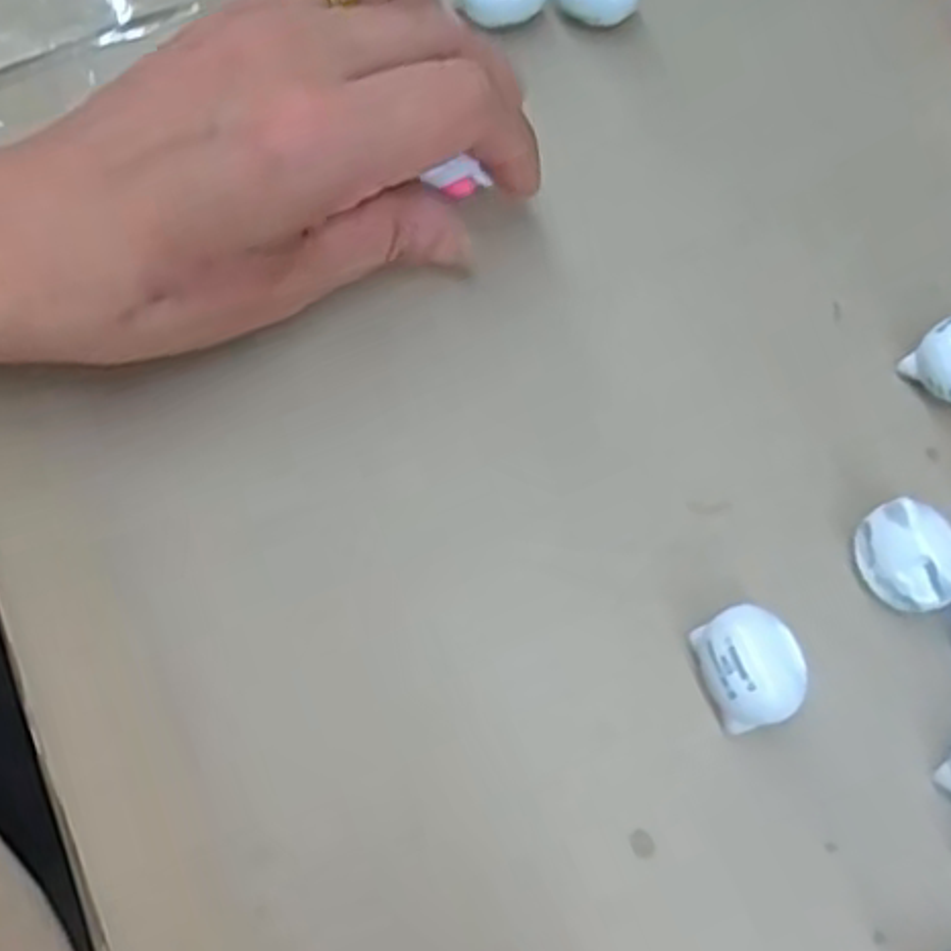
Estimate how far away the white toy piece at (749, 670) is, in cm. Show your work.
Edges: (730, 607), (777, 726)
Physical size ≈ 2.9 cm
Size in pixels = √((777 - 730)² + (726 - 607)²) = 128 px
Focal length ≈ 1150 px
Depth = focal length × physical size / size in pixels = 1150 × 2.9 / 128 = 26.1 cm
